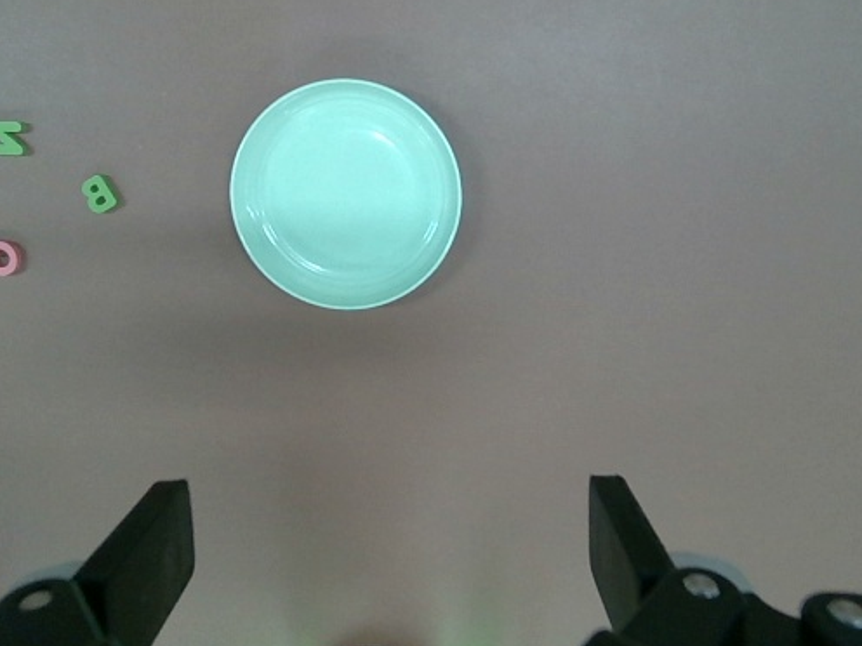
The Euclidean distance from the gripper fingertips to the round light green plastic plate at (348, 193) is 0.45m.
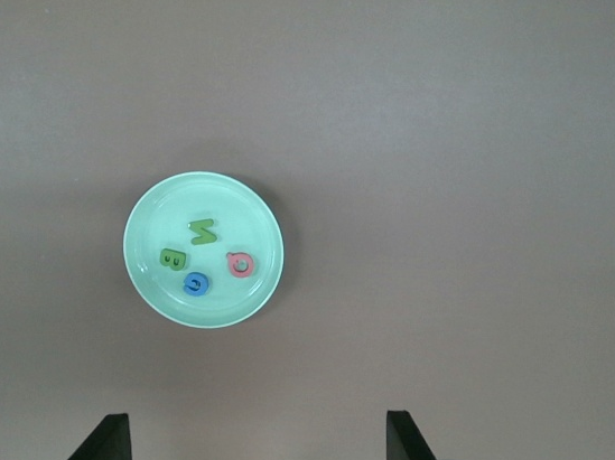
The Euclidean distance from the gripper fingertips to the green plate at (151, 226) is 0.43m.
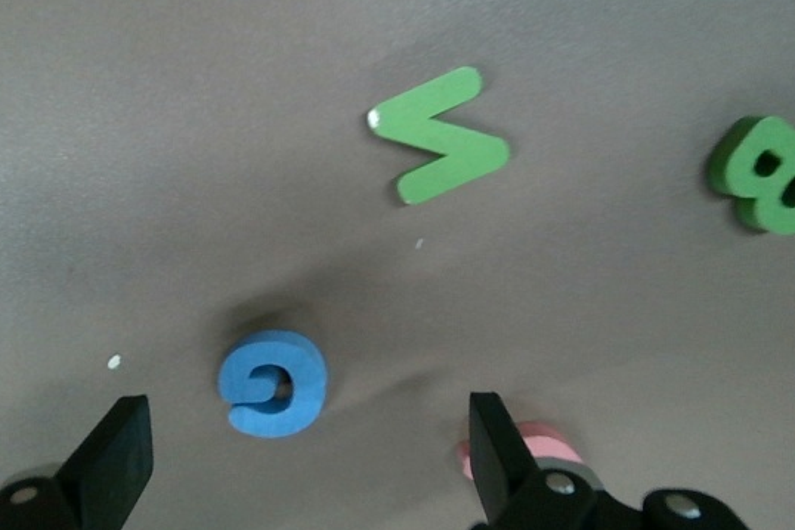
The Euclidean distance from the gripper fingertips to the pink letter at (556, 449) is 0.07m.
